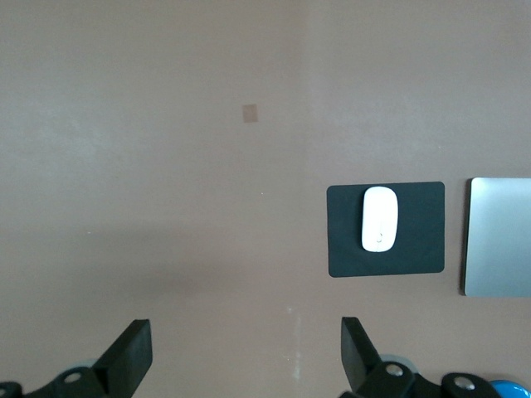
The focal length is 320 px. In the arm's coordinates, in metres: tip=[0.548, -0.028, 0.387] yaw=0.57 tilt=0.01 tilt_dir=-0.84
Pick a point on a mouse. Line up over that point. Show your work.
Mouse: at (380, 202)
Going straight down, the gripper lands at: (262, 217)
Error right in the image: about 0.202 m
Error up in the image: about 0.022 m
Image right, in the arm's axes = (cos(yaw), sin(yaw)) = (cos(0.57), sin(0.57)) = (0.842, 0.540)
Image up, in the arm's axes = (-sin(yaw), cos(yaw)) = (-0.540, 0.842)
Move = error right * image right + error up * image up = 0.202 * (0.842, 0.540) + 0.022 * (-0.540, 0.842) = (0.158, 0.128) m
New position = tip + move = (0.548, -0.028) + (0.158, 0.128) = (0.706, 0.100) m
Distance to move = sqrt(0.158^2 + 0.128^2) = 0.203 m
Lined up to begin with (within 0.02 m)? 0.203 >= 0.02, so no
